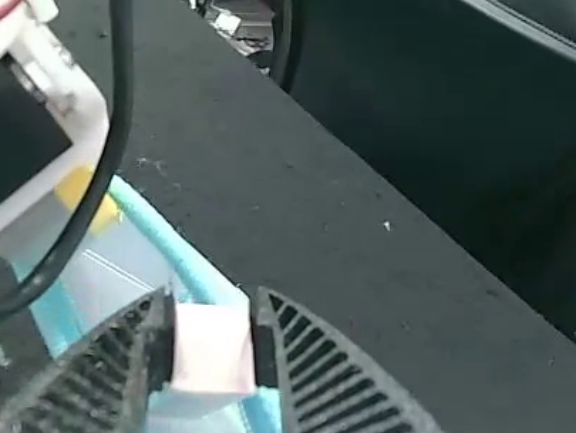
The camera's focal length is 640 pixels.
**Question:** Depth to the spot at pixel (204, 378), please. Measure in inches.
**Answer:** 5.0 in

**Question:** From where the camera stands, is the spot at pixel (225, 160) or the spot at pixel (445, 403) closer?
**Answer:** the spot at pixel (445, 403)

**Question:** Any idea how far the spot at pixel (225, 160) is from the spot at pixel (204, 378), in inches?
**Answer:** 13.3 in

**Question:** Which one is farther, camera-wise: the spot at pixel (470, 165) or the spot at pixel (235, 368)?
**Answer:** the spot at pixel (470, 165)

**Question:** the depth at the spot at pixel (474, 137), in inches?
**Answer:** 24.3 in

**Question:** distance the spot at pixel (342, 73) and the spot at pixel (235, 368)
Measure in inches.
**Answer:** 22.6 in

